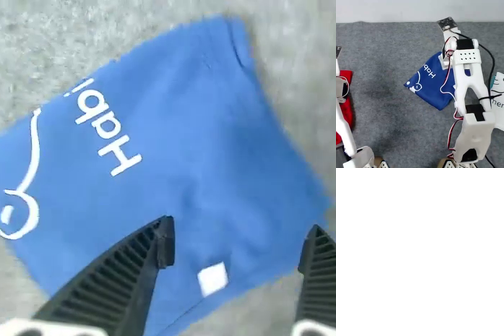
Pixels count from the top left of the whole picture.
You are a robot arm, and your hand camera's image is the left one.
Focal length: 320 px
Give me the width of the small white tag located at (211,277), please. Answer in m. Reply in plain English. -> 0.019 metres wide.
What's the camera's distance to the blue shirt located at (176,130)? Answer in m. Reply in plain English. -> Somewhere near 0.202 metres.
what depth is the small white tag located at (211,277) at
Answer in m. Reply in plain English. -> Looks like 0.216 metres.
